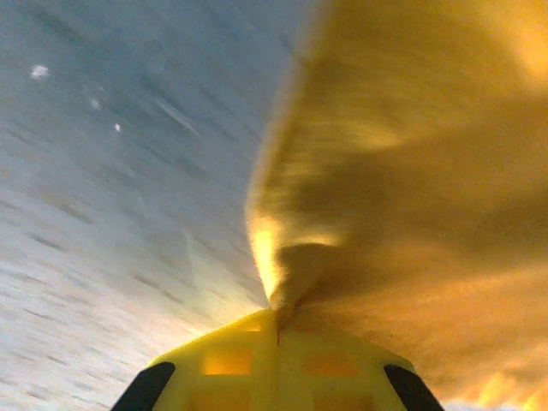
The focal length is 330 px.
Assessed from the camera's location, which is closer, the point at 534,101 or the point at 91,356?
the point at 534,101

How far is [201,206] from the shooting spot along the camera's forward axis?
70 mm

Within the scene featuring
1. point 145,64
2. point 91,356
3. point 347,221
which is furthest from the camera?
point 91,356

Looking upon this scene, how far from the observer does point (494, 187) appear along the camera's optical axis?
0.240 ft

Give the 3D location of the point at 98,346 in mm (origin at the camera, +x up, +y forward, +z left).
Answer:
(-40, 95, 50)

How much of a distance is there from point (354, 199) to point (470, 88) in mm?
30

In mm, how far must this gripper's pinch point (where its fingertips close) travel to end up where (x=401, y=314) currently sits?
35

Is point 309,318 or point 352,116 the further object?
point 309,318

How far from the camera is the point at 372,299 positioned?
0.089m

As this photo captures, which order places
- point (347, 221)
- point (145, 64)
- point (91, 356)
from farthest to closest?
point (91, 356), point (347, 221), point (145, 64)

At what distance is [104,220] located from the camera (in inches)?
2.76

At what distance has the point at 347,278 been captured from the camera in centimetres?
8.4

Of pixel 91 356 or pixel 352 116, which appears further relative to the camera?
pixel 91 356

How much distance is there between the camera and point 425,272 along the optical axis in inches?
3.38

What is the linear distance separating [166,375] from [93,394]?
7.0cm

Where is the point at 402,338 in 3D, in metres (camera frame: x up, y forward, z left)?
(-0.041, 0.102, -0.040)

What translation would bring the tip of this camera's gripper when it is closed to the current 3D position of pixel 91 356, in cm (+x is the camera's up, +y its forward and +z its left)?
(-1.0, 0.4, 5.5)

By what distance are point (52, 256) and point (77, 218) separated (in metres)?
0.013

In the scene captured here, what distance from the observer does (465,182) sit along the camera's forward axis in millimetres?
72

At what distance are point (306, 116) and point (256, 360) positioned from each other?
4.8 centimetres

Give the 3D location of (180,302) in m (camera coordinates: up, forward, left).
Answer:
(-0.025, 0.087, 0.024)

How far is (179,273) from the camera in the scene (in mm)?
81

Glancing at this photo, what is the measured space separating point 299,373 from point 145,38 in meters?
0.063

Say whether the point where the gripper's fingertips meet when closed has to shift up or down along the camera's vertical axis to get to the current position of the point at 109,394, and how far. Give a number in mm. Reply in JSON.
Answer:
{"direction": "down", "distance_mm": 29}

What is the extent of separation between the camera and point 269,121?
61mm

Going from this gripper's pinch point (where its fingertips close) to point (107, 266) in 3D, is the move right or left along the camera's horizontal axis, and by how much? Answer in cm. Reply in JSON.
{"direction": "left", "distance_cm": 4.0}
